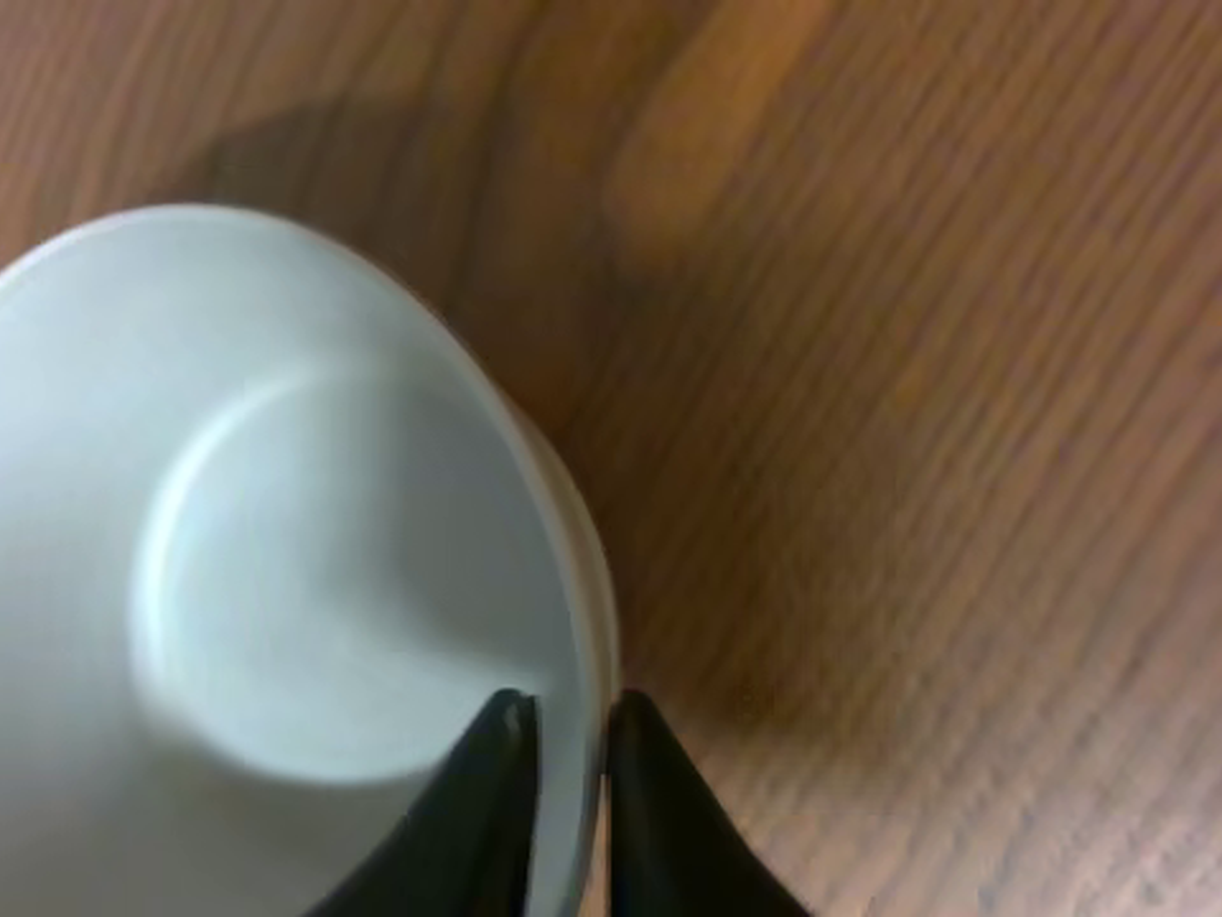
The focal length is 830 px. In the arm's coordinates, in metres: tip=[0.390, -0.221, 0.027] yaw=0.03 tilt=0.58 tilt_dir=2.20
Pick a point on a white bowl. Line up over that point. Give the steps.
White bowl: at (227, 543)
Where the gripper would land: (642, 688)
Error right in the image ≈ -0.074 m
Error up in the image ≈ 0.021 m
Image right, in the arm's axes = (cos(yaw), sin(yaw)) = (cos(0.03), sin(0.03)) = (1.000, 0.030)
Image up, in the arm's axes = (-sin(yaw), cos(yaw)) = (-0.030, 1.000)
Move = error right × image right + error up × image up = -0.074 × (1.000, 0.030) + 0.021 × (-0.030, 1.000) = (-0.075, 0.019) m
Target = tip + move = (0.390, -0.221) + (-0.075, 0.019) = (0.315, -0.202) m
Length of the move = √((-0.075)² + 0.019²) = 0.077 m
Lined up to begin with (within 0.02 m)? 0.077 ≥ 0.02, so no
